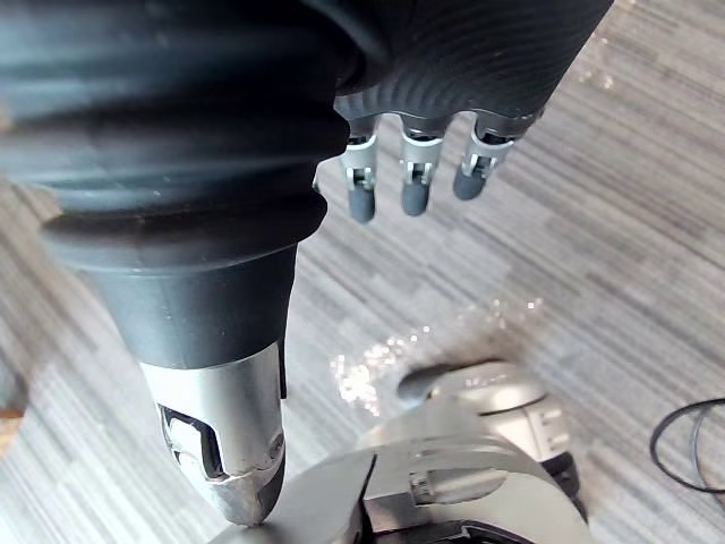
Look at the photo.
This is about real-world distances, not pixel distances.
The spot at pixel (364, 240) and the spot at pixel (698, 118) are 55.8cm apart.
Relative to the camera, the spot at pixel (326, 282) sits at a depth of 63.5cm.
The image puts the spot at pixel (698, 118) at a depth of 52.0cm.
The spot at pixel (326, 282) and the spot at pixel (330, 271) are 2.2cm apart.
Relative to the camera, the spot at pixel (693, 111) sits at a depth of 52.3cm.
